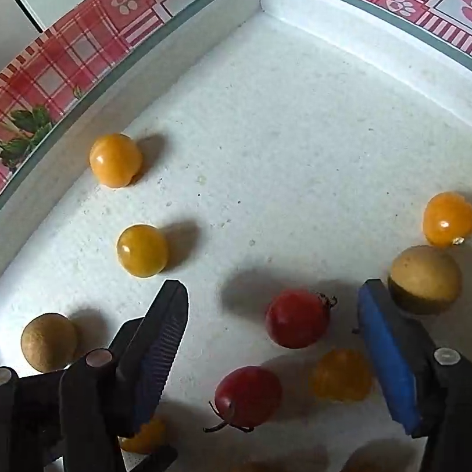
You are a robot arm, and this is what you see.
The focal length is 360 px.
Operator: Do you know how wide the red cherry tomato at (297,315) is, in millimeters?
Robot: 21 mm
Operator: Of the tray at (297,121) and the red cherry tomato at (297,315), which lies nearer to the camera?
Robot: The red cherry tomato
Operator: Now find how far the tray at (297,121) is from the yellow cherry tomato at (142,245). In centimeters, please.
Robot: 8.9 cm
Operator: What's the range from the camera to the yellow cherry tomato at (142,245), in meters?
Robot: 0.130 m
